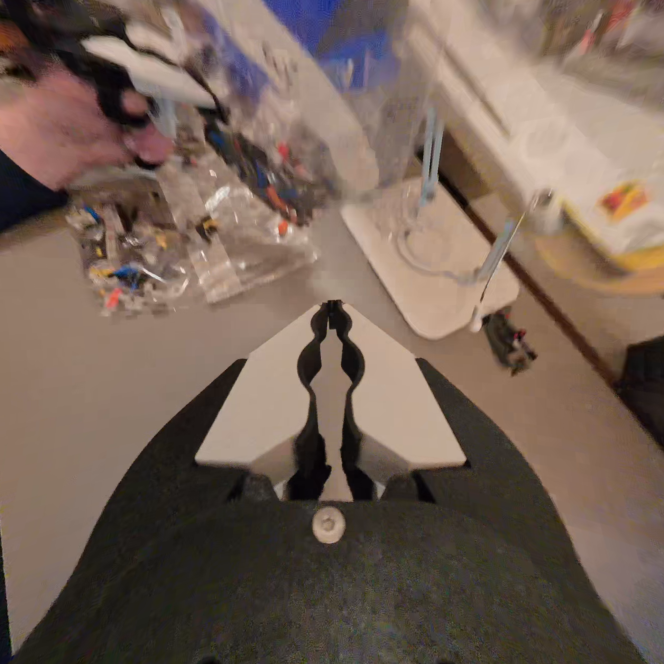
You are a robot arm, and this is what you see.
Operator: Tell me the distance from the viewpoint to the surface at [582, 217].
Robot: around 16.3 cm
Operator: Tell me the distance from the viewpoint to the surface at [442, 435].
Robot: around 7.0 cm
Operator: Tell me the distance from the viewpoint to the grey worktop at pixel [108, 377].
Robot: around 27.3 cm
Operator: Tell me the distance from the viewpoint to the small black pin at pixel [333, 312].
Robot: around 13.1 cm
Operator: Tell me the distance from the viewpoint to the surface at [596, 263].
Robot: around 16.9 cm
